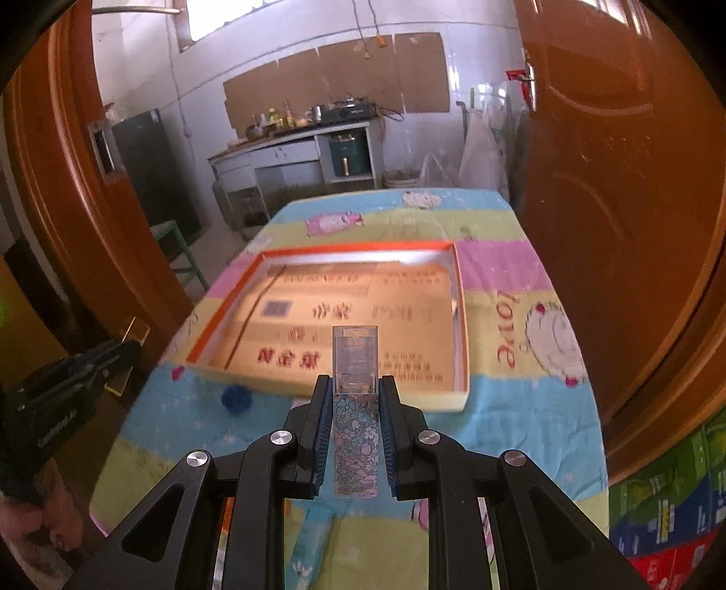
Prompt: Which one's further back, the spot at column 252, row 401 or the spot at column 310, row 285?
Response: The spot at column 310, row 285

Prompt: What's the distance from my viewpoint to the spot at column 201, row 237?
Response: 2.493 m

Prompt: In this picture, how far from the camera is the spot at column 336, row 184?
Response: 1.745 m

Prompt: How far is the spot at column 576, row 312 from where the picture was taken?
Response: 0.585 m

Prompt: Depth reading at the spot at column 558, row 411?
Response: 0.196 m

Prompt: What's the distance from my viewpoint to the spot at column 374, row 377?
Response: 0.118 m

